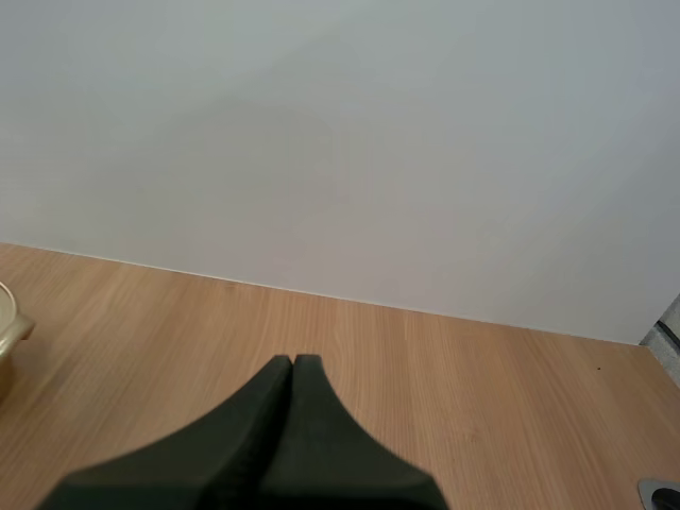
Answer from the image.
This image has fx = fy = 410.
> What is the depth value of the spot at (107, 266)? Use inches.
approximately 19.4 in
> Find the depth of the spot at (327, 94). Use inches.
approximately 15.0 in
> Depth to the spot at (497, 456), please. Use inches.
approximately 14.7 in
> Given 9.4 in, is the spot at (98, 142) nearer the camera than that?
no
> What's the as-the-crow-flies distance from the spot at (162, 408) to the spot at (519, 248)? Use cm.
approximately 40.1 cm
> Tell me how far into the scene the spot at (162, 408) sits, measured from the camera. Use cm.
approximately 35.6 cm
